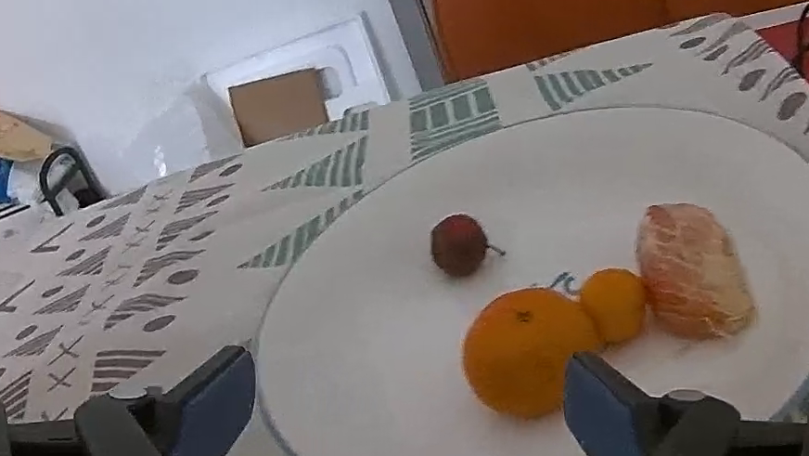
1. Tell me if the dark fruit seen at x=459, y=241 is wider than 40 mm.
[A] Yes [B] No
[B] No
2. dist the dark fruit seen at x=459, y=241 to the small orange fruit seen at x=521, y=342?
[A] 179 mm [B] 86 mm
[B] 86 mm
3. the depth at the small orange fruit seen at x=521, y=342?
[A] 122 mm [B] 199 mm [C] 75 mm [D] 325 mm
[B] 199 mm
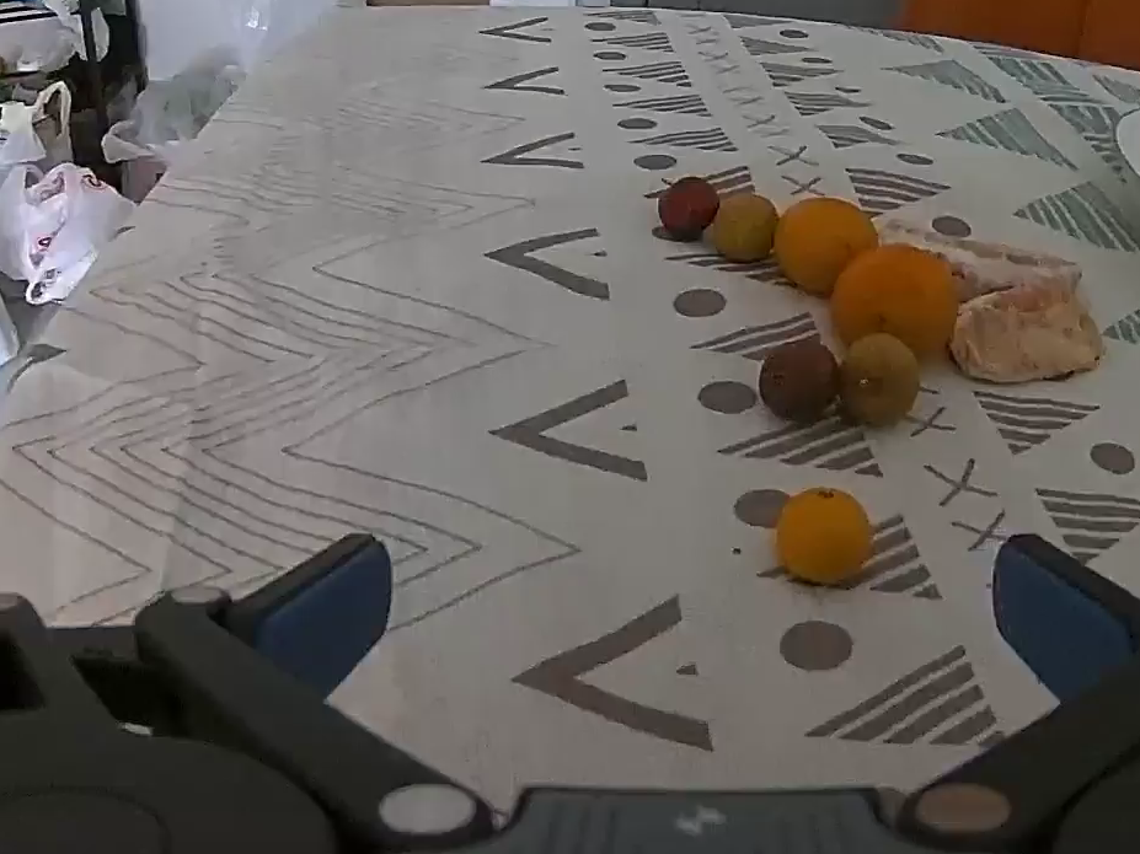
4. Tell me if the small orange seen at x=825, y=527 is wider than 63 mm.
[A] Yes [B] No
[B] No
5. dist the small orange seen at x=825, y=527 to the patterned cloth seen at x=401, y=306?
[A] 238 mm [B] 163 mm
[B] 163 mm
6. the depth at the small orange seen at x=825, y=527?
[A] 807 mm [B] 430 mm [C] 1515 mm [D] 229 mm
[D] 229 mm
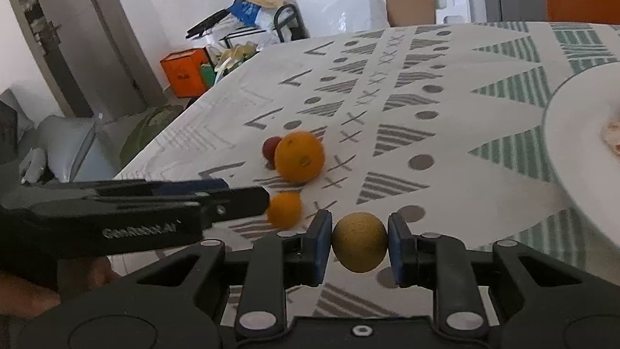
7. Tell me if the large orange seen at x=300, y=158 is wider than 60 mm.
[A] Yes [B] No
[B] No
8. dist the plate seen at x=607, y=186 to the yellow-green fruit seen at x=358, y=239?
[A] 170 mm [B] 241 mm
[A] 170 mm
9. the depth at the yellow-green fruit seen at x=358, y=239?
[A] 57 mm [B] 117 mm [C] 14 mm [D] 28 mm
[B] 117 mm
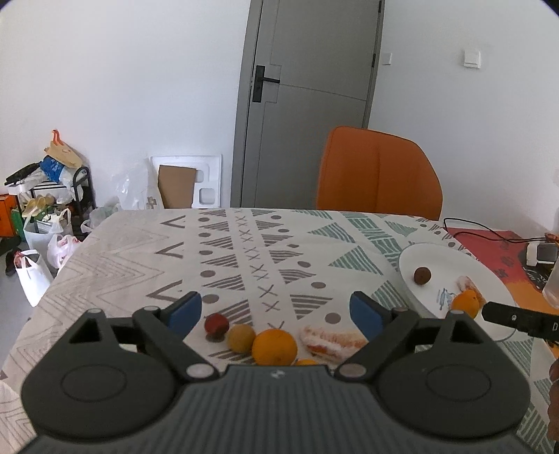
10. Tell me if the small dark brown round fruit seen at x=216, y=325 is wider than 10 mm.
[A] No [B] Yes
[B] Yes
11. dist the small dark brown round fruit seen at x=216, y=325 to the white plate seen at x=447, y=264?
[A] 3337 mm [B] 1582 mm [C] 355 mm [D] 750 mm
[C] 355 mm
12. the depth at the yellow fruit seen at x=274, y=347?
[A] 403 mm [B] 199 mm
[B] 199 mm
